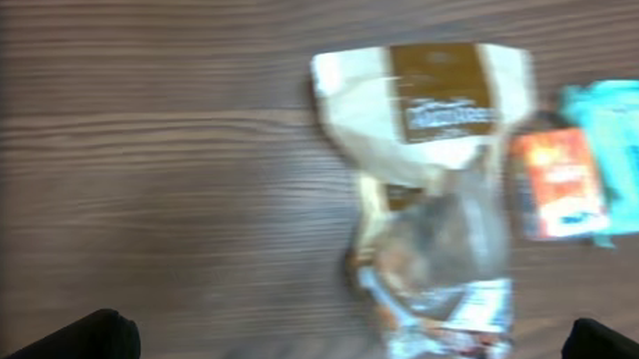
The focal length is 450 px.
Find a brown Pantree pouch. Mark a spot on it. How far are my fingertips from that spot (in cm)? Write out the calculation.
Where the fingertips would meet: pixel (342, 338), depth ≈ 9.5 cm
Brown Pantree pouch: pixel (423, 105), depth ≈ 27.7 cm
Ahead = object depth − fingertip depth = 27.7 − 9.5 = 18.2 cm
Right of the fingertips ≈ 4.8 cm
Down from the fingertips ≈ -7.9 cm
Straight-line distance = √(ahead² + right² + down²) = √(18.2² + 4.8² + (-7.9)²) = 20.4 cm
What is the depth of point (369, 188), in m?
0.31
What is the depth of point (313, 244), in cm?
31.6
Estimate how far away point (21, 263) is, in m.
0.29
